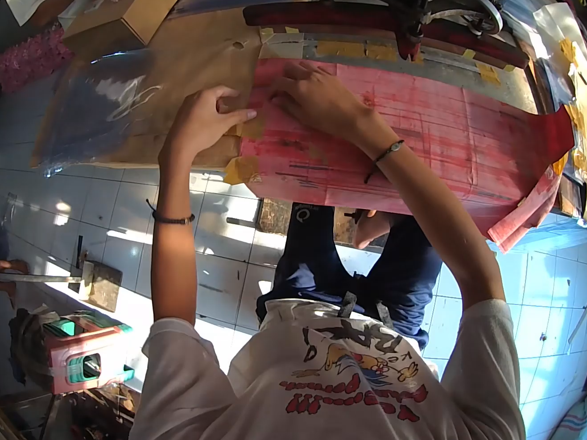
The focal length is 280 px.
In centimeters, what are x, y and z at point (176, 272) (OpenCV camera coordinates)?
(-14.9, 6.7, 32.6)

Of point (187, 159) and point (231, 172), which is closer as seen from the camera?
point (187, 159)

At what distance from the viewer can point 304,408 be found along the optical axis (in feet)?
0.741

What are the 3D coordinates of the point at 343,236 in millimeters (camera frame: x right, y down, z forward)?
(220, 73, 1197)

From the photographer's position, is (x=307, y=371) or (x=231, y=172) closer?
(x=307, y=371)

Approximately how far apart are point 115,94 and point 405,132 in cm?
53.1

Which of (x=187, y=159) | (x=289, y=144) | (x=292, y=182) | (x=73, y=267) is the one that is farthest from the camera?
(x=73, y=267)

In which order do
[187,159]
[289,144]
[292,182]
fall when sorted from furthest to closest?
[292,182]
[289,144]
[187,159]

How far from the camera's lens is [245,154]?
1.200 ft

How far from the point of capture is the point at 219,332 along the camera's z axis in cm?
112.8

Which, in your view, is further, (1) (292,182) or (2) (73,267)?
(2) (73,267)

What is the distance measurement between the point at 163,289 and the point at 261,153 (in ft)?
0.746

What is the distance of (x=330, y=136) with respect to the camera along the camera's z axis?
1.173 feet

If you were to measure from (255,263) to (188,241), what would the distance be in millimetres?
889

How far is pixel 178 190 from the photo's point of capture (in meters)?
0.312

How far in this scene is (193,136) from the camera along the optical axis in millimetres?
307

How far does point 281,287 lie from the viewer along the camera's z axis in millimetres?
565

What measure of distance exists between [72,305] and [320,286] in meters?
1.583

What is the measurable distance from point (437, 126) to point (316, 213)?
35.4cm

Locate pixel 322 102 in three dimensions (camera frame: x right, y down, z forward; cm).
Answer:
(3.8, -14.3, 31.3)

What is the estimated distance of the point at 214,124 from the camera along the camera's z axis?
32.9 centimetres

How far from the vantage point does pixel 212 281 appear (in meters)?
1.206

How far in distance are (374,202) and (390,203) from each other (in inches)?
0.99
